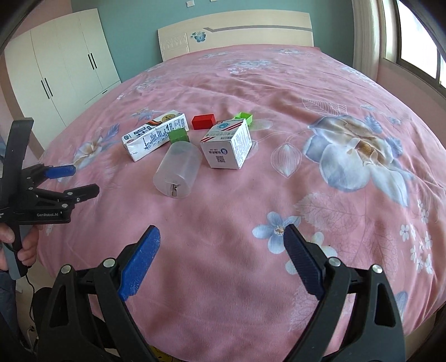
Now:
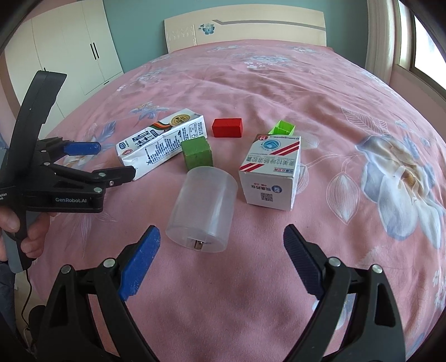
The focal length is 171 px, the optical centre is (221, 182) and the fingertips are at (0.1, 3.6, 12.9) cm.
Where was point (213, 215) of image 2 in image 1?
[181, 167]
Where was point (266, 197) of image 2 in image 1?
[220, 159]
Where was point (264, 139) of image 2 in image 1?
[220, 123]
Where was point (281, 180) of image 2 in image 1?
[224, 144]
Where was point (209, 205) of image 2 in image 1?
[180, 163]
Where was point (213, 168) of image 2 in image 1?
[184, 142]
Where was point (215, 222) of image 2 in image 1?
[182, 171]
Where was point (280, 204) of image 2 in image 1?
[231, 164]
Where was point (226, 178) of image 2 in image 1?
[193, 148]
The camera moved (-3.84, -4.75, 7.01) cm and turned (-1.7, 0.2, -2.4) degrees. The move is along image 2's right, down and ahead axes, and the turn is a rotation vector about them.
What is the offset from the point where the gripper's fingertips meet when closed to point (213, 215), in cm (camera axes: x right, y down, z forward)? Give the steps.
Same point in image 1: (181, 167)
Lens distortion: small
With the camera's turn undone = (181, 167) rotated by (1.7, -0.2, 2.4) degrees = (181, 160)
Shift in y = 160 - 215 = -55 px
Pixels from centre = 160 - 182 = -22 px
Depth = (focal length * move down - pixels from centre * move ahead) / shift = (171 * (-4.75) - (-22) * 7.01) / (-55) = (-812.25 - (-154.22)) / (-55) = -658.03 / (-55) = 12.0 cm
Right of the camera = (x - centre x) * depth / focal length = (213 - 221) * 12.0 / 171 = -0.6 cm
Down from the camera = (y - centre y) * depth / focal length = (215 - 182) * 12.0 / 171 = 2.3 cm
From the fingertips = (right, down, depth) - fingertips = (-0.6, 2.3, 12.0) - (0.1, 3.6, 12.9) = (-0.7, -1.3, -0.9) cm
Would closing now pinch that exact spot? maybe
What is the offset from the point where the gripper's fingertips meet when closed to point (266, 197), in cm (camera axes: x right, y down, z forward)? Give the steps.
Same point in image 1: (220, 159)
Lens distortion: small
With the camera's turn undone = (220, 159) rotated by (1.7, -0.2, 2.4) degrees = (220, 154)
Shift in x = 220 - 266 = -46 px
Pixels from centre = 220 - 221 = -1 px
Depth = (focal length * move right - pixels from centre * move ahead) / shift = (171 * (-3.84) - (-1) * 7.01) / (-46) = (-656.64 - (-7.01)) / (-46) = -649.63 / (-46) = 14.1 cm
Right of the camera ~ 3.9 cm
Down from the camera ~ 1.3 cm
From the fingertips = (right, down, depth) - fingertips = (3.9, 1.3, 14.1) - (0.1, 3.6, 12.9) = (3.8, -2.3, 1.2) cm
Would closing now pinch that exact spot? no
